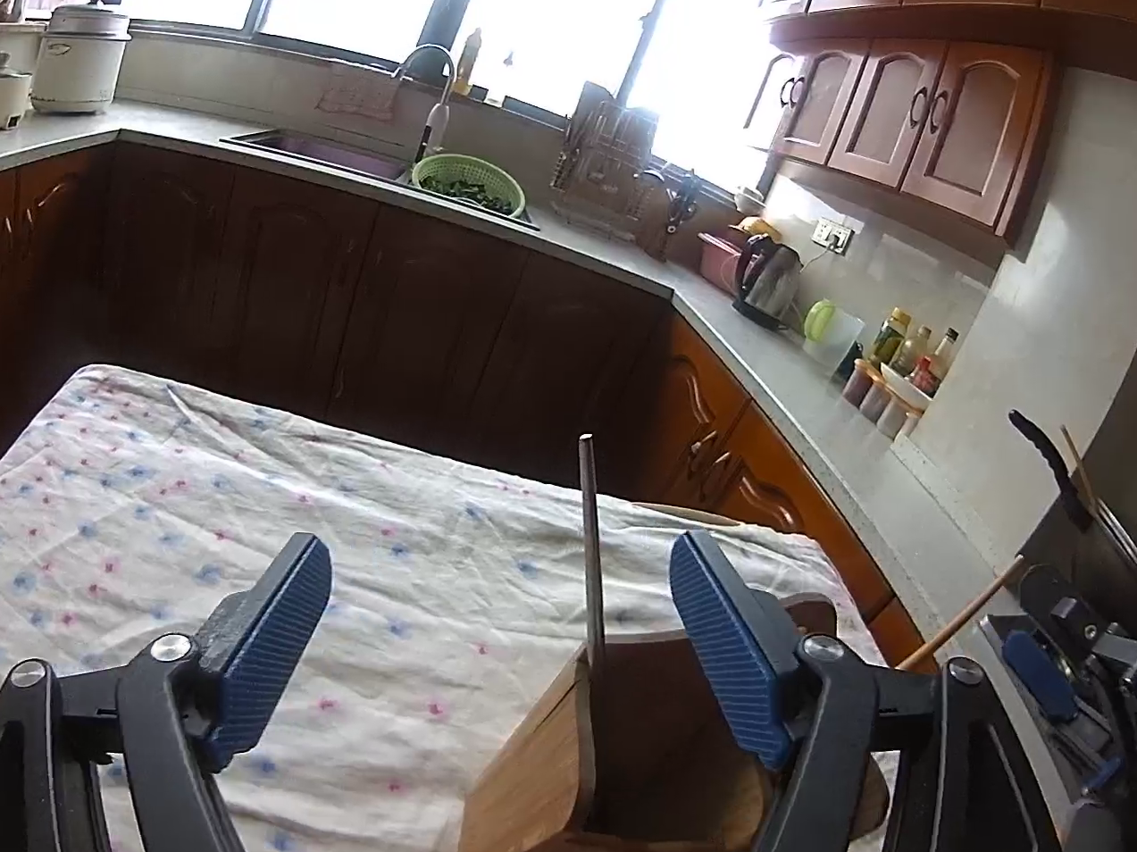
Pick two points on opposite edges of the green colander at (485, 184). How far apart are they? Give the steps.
Physical span ≈ 30.4 cm
Opposite edges: (417, 163), (525, 197)
Apparent span = √((525 - 417)² + (197 - 163)²) = 113 px
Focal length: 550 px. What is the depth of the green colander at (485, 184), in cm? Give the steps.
Distance from the camera = focal length · physical span / apparent span = 550 · 30.4 / 113 = 148.0 cm
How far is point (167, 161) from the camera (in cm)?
104.0
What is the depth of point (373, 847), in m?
0.18
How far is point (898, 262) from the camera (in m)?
1.16
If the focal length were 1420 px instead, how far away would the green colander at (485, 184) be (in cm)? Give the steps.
Distance from the camera = focal length · physical span / apparent span = 1420 · 30.4 / 113 = 382.0 cm
